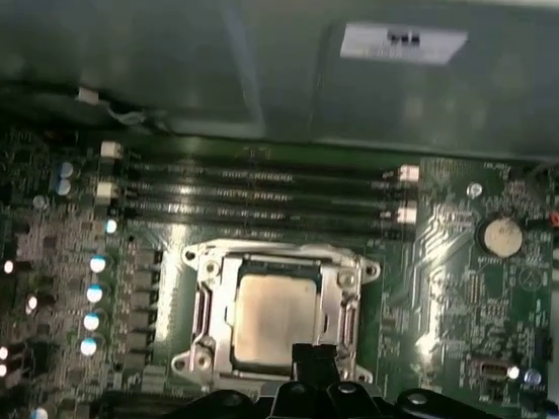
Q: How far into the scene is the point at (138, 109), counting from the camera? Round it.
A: 19 cm.
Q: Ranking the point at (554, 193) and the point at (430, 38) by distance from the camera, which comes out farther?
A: The point at (554, 193).
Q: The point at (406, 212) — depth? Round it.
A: 19 cm.
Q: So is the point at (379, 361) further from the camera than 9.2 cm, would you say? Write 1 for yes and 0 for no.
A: 1
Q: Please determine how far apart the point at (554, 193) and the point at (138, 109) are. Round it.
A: 22 cm.
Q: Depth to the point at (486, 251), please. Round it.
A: 21 cm.
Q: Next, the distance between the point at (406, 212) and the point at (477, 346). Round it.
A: 8 cm.
